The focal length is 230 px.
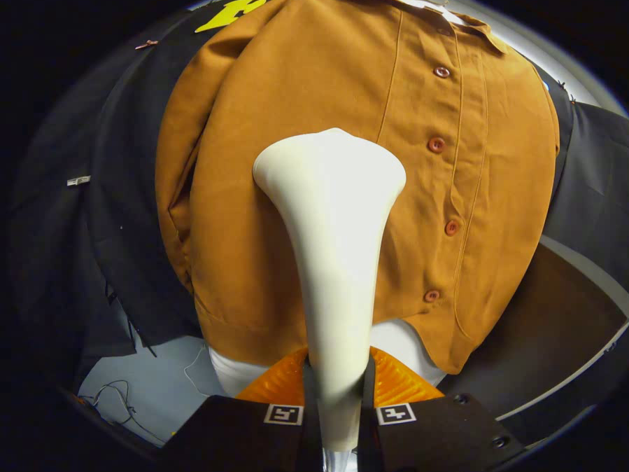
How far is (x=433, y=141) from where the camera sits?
157mm

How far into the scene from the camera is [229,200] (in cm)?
15.8

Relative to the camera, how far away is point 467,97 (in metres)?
0.138

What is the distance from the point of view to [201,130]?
159mm

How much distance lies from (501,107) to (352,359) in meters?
0.287

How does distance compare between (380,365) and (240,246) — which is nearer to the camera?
(380,365)

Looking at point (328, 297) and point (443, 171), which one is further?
point (443, 171)

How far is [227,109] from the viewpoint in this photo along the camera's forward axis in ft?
0.474

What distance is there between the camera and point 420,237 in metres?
0.175

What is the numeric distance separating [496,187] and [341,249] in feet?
0.605

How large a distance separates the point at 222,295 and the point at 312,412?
13.4 cm

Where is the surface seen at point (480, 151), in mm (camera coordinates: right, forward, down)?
(148, 156, -94)

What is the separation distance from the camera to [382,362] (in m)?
0.105

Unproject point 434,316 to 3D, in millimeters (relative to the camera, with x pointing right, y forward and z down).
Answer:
(123, 199, 95)

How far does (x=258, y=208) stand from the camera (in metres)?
0.161

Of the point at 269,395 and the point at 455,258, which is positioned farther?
the point at 455,258

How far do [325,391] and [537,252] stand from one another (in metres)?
0.280
